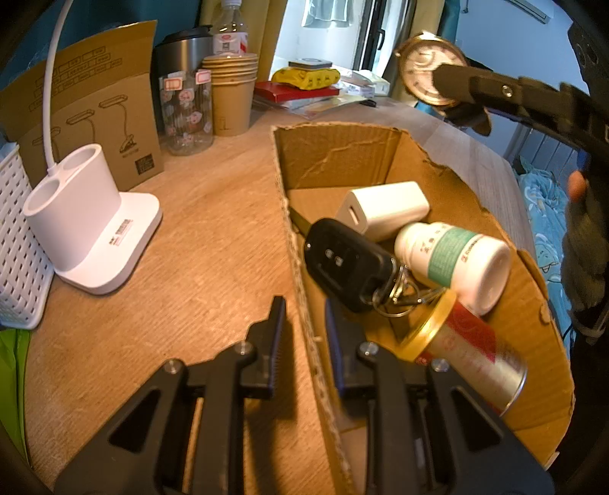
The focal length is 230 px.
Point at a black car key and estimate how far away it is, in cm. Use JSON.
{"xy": [346, 262], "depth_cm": 12.1}
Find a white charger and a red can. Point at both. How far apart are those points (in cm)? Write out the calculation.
White charger: at (385, 209), depth ≈ 13.4 cm
Red can: at (468, 354), depth ≈ 7.2 cm
Gap in the image plane ≈ 7.0 cm
Depth gap = 13.4 − 7.2 = 6.2 cm
Distance = √(gap in the image plane² + depth gap²) = √(7.0² + 6.2²) = 9.4 cm
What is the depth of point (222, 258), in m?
0.16
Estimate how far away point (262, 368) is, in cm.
7.2
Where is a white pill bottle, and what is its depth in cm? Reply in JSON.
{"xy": [452, 259], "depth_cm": 10.2}
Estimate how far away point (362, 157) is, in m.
0.20
